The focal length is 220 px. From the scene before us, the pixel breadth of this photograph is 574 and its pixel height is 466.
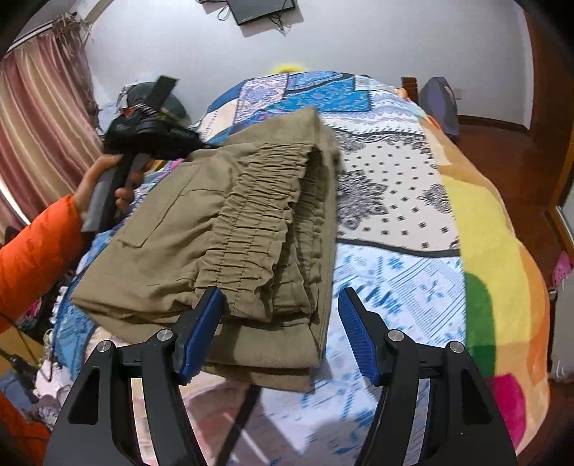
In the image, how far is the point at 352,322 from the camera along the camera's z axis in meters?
0.091

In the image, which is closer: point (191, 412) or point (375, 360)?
point (375, 360)

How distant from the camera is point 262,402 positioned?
0.099 m

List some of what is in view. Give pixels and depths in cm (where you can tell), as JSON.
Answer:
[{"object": "rainbow blanket", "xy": [491, 251]}, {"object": "olive-khaki pants", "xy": [201, 229], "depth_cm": 14.2}, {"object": "gathered elastic waistband", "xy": [265, 208], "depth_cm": 14.7}, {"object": "patterned bedspread", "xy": [391, 229], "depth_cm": 17.6}]

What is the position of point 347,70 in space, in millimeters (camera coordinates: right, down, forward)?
(438, -1094, 1094)

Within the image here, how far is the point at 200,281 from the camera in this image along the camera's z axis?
121mm

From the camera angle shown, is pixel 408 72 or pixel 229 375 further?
pixel 408 72

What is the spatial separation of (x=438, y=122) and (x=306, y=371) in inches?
57.08

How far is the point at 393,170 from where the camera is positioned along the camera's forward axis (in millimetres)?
228

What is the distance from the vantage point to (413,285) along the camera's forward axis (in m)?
0.137

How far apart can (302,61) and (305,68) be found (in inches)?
2.17

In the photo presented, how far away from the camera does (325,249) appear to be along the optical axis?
0.504 ft

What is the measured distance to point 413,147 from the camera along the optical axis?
0.792ft

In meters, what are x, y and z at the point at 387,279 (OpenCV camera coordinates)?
(0.077, 0.030, 0.144)

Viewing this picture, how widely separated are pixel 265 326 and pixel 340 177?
19.1 cm

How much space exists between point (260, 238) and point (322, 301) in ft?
0.177

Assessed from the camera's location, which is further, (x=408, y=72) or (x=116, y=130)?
(x=408, y=72)

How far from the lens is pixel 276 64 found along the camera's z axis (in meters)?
1.142
